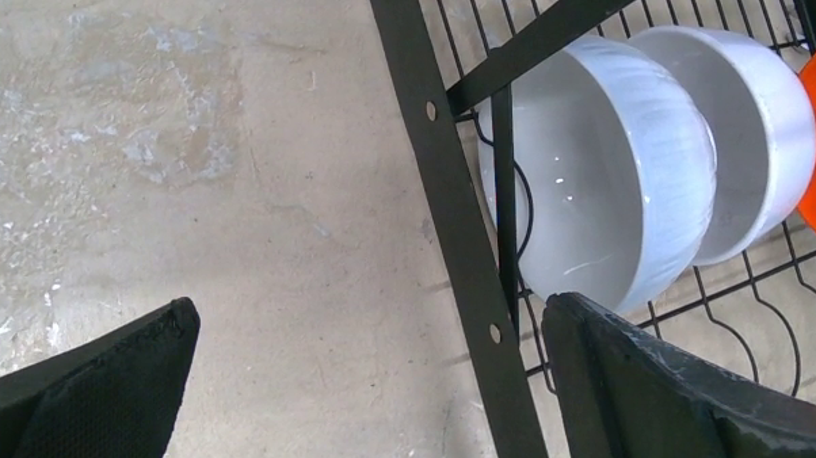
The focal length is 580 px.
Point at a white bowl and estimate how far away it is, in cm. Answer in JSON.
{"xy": [739, 81], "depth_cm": 22.4}
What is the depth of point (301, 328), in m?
0.271
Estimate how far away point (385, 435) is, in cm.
27.6
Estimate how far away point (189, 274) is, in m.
0.258
